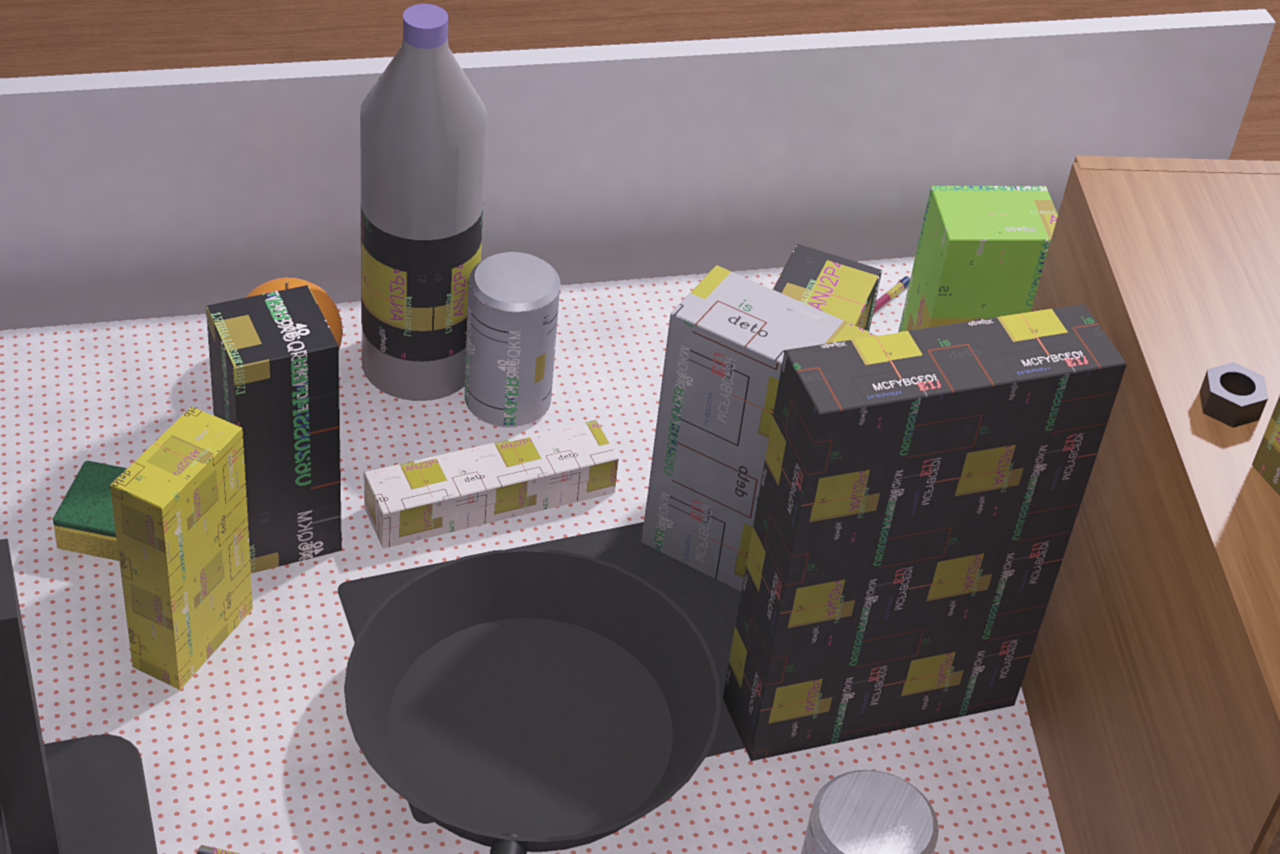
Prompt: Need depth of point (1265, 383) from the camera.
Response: Depth: 1.17 m.

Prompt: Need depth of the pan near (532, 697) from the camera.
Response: Depth: 1.38 m.

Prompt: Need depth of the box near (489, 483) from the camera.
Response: Depth: 1.48 m.

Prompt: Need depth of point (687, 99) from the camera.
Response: Depth: 1.67 m.

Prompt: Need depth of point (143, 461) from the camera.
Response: Depth: 1.28 m.

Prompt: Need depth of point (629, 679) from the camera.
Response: Depth: 1.40 m.

